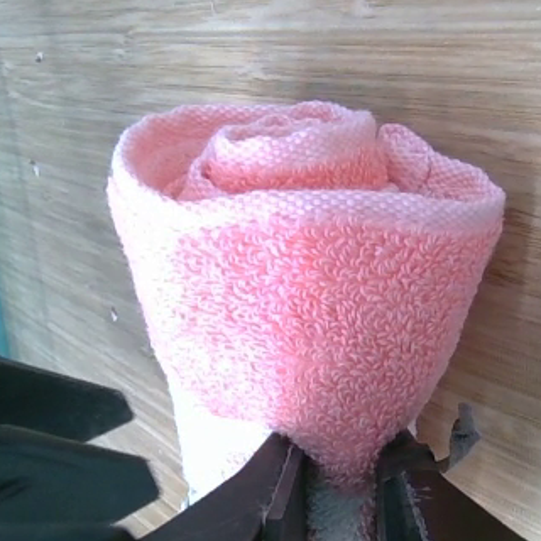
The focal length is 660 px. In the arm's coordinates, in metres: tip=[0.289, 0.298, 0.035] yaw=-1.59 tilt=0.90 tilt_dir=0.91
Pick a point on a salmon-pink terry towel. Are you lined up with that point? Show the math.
Salmon-pink terry towel: at (306, 247)
Where the gripper would land if lowered straight down: (411, 409)
Error right in the picture ≈ 0.016 m, after correcting for the viewing angle (in raw pixels, the point is left of the landing spot)
Error up in the picture ≈ 0.050 m
Picture right, in the arm's axes = (cos(yaw), sin(yaw)) = (cos(-1.59), sin(-1.59)) = (-0.019, -1.000)
Picture up, in the arm's axes = (-sin(yaw), cos(yaw)) = (1.000, -0.019)
Move = error right × picture right + error up × picture up = 0.016 × (-0.019, -1.000) + 0.050 × (1.000, -0.019) = (0.050, -0.017) m
Target = tip + move = (0.289, 0.298) + (0.050, -0.017) = (0.339, 0.281) m
Distance to move = √(0.050² + (-0.017)²) = 0.053 m
Lined up (within 0.02 m)? 0.053 ≥ 0.02, so no
